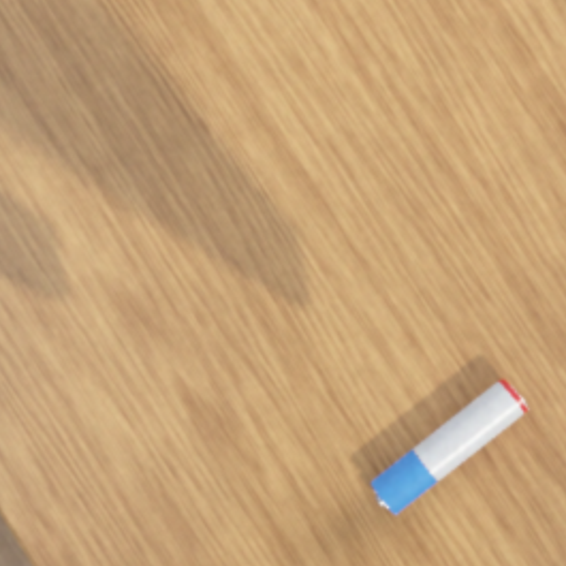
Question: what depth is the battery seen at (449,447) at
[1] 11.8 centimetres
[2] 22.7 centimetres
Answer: 2

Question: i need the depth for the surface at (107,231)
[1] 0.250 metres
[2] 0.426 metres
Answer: 1

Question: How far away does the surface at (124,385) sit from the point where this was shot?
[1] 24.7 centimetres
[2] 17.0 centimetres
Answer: 1

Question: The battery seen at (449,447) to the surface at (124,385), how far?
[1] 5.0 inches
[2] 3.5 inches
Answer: 2

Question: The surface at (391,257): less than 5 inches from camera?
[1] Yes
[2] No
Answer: 2

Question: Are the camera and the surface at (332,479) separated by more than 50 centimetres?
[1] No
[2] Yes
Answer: 1

